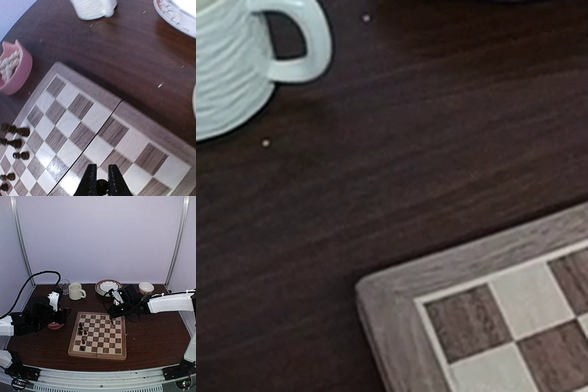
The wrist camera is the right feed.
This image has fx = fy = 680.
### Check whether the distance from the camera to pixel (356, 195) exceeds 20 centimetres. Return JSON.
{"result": true}

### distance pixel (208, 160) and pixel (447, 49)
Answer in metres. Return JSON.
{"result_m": 0.166}

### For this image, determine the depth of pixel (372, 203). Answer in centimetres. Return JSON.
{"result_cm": 35.8}

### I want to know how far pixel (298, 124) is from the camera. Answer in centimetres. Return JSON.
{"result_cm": 39.3}

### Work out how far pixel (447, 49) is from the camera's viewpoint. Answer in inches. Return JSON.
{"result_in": 16.9}

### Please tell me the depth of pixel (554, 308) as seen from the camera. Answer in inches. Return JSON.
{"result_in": 11.4}

